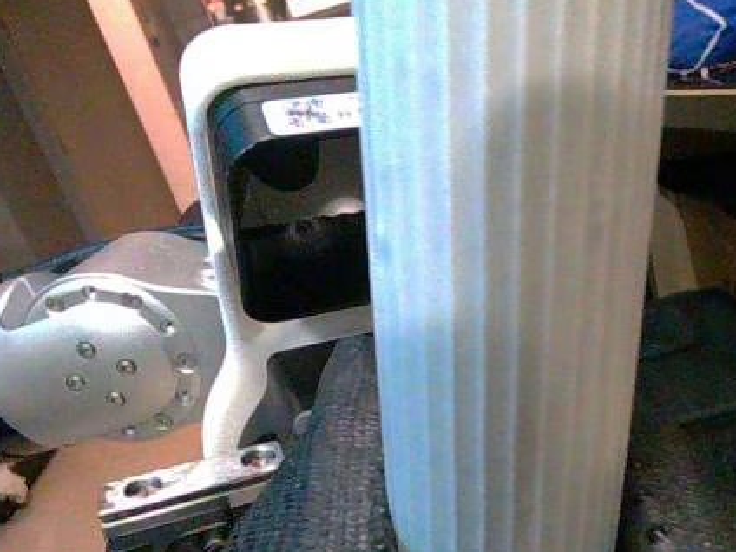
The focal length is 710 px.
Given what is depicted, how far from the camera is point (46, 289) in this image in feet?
0.824

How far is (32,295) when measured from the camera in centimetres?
25.7

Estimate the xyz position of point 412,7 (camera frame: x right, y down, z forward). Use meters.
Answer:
(0.005, -0.028, 0.074)

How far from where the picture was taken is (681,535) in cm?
5.7

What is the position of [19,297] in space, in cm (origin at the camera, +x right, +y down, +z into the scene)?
(-12.1, 0.8, 25.7)

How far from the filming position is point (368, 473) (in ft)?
0.217

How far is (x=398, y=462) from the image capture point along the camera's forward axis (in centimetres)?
6.2

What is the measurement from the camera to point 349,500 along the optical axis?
6.3 cm

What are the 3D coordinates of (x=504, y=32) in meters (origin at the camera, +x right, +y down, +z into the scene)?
(0.014, -0.025, 0.071)

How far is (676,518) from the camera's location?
0.060 meters

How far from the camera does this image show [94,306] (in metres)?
0.243

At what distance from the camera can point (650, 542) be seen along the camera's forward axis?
58 mm
